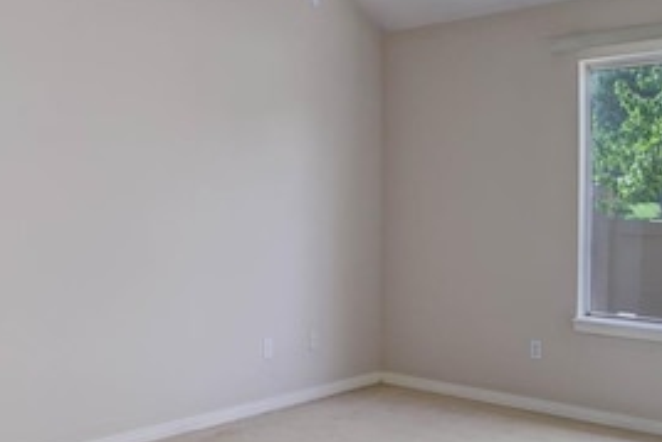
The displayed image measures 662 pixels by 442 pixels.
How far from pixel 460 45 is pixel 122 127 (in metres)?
2.35

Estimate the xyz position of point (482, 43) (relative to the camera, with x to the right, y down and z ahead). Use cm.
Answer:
(97, -115, 512)

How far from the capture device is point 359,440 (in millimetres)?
4233

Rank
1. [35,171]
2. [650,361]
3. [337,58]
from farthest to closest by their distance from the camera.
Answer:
[337,58], [650,361], [35,171]

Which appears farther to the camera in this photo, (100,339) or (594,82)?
(594,82)

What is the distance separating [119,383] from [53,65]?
5.31 ft

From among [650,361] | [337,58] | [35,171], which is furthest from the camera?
[337,58]

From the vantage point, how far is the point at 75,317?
12.7 ft

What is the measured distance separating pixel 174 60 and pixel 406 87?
187 centimetres

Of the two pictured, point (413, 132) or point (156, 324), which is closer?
point (156, 324)

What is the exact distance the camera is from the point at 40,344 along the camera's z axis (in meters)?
3.75

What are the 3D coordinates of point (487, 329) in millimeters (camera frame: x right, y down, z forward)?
(996, 686, 5146)

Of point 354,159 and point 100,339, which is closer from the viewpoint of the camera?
point 100,339

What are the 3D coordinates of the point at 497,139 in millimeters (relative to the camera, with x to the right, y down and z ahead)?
(1054, -522, 5075)

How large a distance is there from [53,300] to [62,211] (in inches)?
16.7

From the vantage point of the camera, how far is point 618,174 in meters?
4.71

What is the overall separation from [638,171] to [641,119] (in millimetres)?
298

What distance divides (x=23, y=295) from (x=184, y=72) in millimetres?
1467

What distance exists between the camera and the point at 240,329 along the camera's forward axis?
4687 millimetres

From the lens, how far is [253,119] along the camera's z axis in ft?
15.6

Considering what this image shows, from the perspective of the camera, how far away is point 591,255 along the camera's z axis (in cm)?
482

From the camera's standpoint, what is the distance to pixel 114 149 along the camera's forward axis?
4028 mm

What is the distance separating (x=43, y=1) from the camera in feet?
12.2
